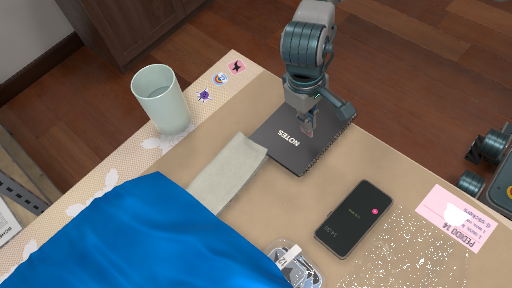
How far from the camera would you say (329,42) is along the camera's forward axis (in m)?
0.670

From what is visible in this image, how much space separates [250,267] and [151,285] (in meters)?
0.178

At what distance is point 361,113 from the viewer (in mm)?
1853

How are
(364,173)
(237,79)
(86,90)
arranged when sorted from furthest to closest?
(86,90) → (237,79) → (364,173)

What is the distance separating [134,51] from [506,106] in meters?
1.738

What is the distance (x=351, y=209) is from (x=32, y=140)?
176.6 cm

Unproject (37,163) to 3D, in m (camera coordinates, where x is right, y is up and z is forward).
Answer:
(-1.023, -0.091, 1.958)

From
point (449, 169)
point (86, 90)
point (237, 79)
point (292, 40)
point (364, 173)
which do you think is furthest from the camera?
point (86, 90)

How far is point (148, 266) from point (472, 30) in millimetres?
1917

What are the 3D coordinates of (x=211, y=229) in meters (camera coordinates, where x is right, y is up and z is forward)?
(-0.086, -0.166, 0.812)

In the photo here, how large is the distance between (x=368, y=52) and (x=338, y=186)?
52.69 inches

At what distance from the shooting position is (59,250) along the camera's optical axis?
2.678 ft

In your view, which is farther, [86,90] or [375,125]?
[86,90]

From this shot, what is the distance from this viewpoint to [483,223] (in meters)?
0.782

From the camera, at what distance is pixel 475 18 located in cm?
204.8

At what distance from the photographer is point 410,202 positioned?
2.700 feet

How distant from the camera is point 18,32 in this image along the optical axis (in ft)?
6.733

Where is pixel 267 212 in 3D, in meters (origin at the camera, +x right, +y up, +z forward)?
(0.023, -0.140, 0.854)

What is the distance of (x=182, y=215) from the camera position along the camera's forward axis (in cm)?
84.0

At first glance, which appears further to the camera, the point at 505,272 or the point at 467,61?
the point at 467,61

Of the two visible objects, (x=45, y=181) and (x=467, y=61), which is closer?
(x=45, y=181)

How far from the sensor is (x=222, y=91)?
103.9 centimetres

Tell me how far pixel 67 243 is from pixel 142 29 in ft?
4.904
